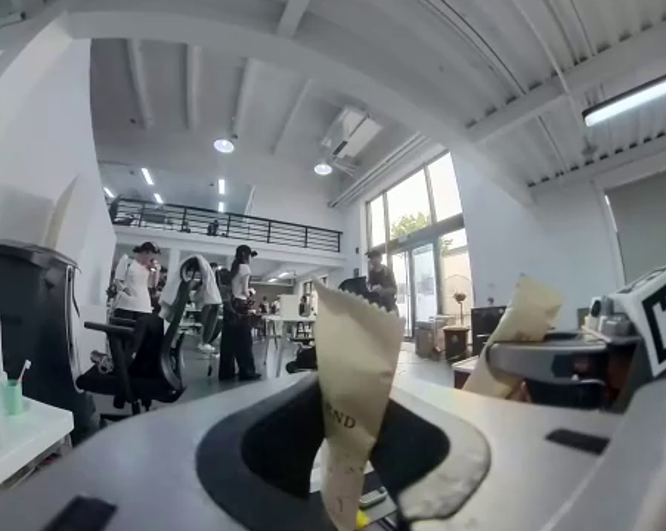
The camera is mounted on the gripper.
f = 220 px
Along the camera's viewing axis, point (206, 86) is 162.6 inches out.
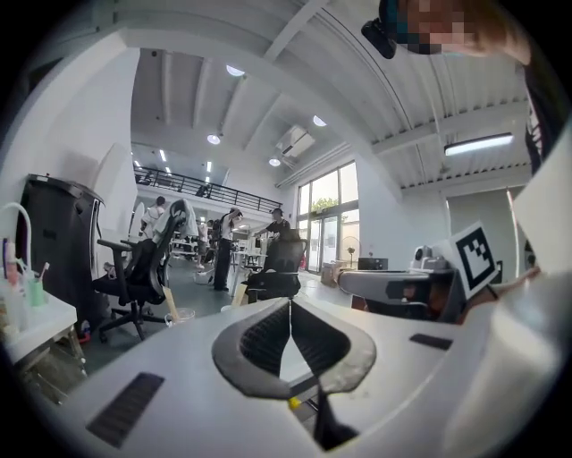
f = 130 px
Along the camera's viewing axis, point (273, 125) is 183.4 inches out.
